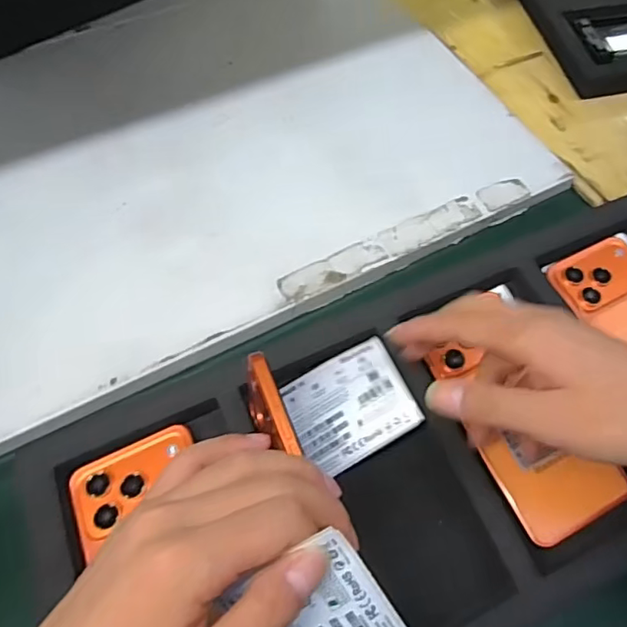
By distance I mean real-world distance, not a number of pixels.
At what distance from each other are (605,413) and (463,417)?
0.070 meters

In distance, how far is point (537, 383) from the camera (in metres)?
0.281

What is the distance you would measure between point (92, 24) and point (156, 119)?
18.5cm

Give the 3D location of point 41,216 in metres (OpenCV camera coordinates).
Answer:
(-0.248, -0.094, 0.554)

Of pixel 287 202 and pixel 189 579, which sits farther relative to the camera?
pixel 287 202

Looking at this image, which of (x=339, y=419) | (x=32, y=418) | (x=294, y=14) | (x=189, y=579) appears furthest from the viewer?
(x=294, y=14)

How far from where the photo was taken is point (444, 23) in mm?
672

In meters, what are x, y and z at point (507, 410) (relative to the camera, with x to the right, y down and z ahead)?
(0.102, 0.049, 0.284)

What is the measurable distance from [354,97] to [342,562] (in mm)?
495

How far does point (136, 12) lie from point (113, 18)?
0.093 feet

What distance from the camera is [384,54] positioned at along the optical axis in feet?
2.080

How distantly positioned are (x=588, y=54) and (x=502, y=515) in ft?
1.774

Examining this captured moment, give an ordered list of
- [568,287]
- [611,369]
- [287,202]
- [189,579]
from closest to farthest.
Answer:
[189,579], [611,369], [568,287], [287,202]

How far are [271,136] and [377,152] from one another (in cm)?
11.2

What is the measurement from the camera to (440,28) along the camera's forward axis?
26.48 inches

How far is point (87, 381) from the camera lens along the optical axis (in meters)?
0.470

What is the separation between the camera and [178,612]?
0.212m

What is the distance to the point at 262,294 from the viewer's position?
1.617ft

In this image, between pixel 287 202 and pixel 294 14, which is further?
pixel 294 14

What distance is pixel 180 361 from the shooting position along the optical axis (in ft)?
1.544

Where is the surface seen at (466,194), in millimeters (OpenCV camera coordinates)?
(151, -117, 526)

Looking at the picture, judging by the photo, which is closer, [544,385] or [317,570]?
[317,570]

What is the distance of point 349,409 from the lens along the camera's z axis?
0.364m
